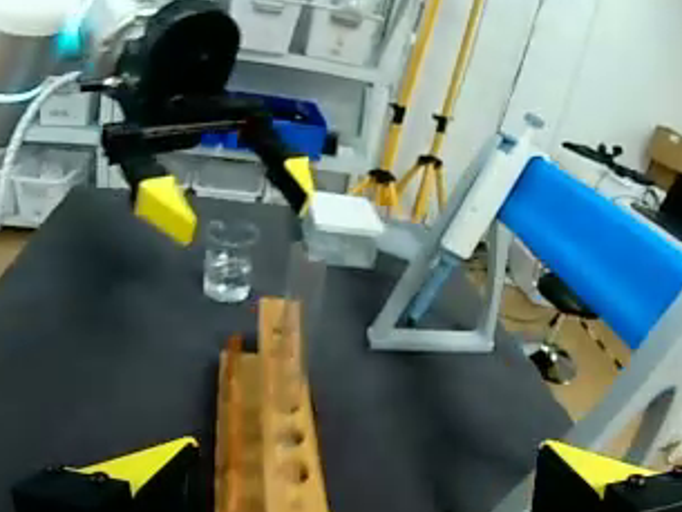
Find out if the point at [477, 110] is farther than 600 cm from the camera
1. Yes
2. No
2
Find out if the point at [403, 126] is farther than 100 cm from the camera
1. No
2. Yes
2
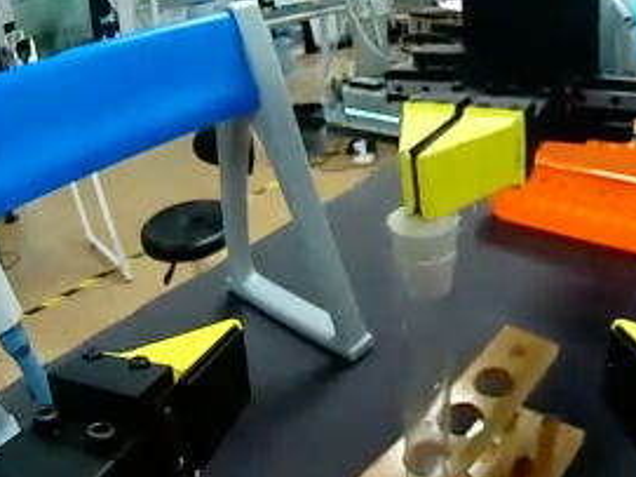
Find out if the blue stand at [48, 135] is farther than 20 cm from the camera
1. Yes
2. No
1
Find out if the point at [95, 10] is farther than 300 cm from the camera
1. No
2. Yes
2
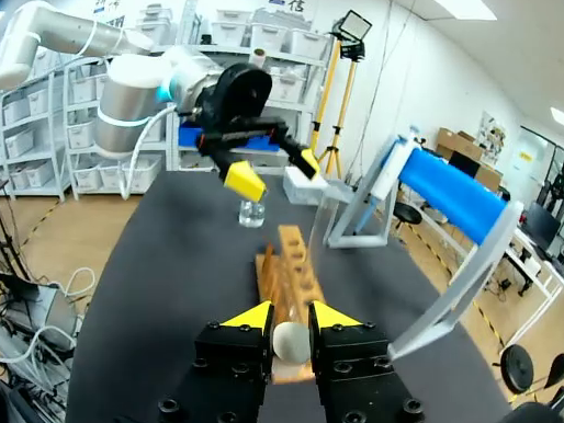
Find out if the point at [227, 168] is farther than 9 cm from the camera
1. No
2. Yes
2
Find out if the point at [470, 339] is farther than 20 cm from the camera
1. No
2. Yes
2
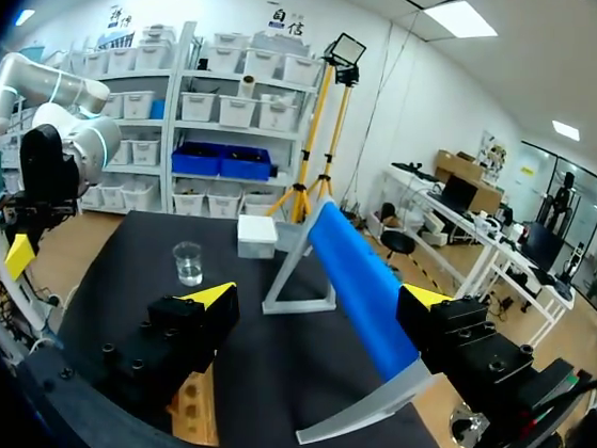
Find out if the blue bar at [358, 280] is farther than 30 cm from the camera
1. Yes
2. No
2
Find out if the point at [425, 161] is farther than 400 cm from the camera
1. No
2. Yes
1
